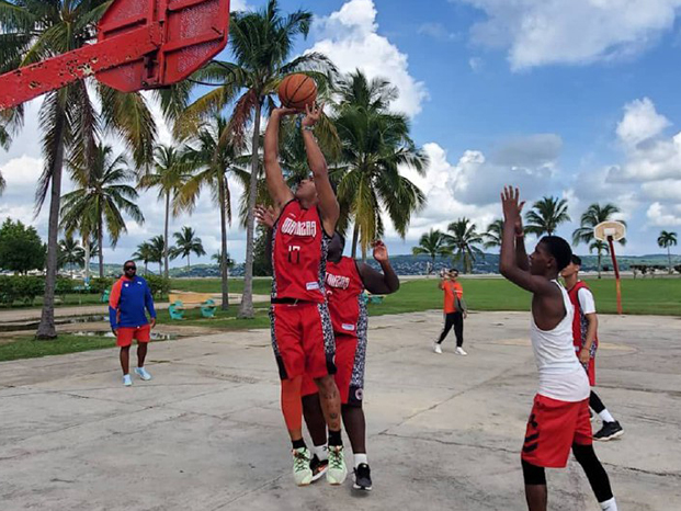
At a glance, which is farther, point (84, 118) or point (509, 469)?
point (84, 118)

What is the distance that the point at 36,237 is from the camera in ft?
168

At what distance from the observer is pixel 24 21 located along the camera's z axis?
12790 millimetres

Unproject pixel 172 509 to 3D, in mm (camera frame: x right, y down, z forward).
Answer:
(-1089, 1647, 3623)

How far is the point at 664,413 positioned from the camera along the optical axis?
21.0 feet

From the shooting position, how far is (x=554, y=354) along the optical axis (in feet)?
10.7

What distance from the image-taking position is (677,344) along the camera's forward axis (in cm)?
1273

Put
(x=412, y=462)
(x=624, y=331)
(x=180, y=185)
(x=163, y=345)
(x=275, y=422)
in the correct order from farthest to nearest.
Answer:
(x=180, y=185) > (x=624, y=331) > (x=163, y=345) > (x=275, y=422) > (x=412, y=462)

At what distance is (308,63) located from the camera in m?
19.8

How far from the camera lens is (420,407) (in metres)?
6.53

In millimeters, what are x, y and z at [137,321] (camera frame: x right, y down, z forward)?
(-3030, 990, 8323)

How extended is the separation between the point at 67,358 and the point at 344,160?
714 inches

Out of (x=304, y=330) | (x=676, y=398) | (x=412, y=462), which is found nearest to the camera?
(x=304, y=330)

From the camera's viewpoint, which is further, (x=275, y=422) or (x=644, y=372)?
(x=644, y=372)

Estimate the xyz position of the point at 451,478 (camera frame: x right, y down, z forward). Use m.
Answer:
(0.82, 1.66, 4.21)

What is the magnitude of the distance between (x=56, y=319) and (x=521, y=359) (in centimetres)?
1768

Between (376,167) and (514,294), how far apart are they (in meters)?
17.1

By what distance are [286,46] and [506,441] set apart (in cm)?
1676

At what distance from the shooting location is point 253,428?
5626 mm

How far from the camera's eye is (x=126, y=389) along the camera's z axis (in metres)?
7.63

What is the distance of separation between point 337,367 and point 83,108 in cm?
1243

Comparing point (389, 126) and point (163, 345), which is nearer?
point (163, 345)

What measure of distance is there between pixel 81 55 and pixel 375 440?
4.30 m
